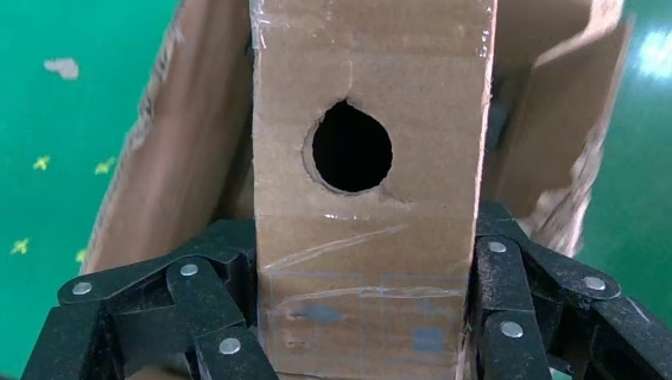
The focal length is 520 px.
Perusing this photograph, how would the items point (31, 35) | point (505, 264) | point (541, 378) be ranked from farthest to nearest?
1. point (31, 35)
2. point (505, 264)
3. point (541, 378)

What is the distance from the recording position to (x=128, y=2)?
508 mm

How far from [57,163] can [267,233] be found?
48.1cm

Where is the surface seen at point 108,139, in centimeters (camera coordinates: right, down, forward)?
(-22.6, -5.0, 51.9)

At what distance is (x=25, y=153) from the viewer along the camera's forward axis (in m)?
0.518

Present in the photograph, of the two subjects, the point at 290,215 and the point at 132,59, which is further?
the point at 132,59

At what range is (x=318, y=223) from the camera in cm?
11.4

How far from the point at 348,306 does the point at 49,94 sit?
1.646 feet

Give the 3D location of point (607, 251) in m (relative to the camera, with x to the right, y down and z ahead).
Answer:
(0.283, 0.064, 0.532)

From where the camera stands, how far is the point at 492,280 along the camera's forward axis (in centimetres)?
10.6

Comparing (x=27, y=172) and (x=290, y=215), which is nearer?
(x=290, y=215)

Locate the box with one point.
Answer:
(373,158)

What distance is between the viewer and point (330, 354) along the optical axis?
0.406 ft

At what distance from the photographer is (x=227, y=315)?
0.315 feet

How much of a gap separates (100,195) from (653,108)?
1.872 feet

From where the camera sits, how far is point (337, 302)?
119 millimetres

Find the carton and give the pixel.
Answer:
(182,147)

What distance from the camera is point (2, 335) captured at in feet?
1.751

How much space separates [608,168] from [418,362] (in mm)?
486
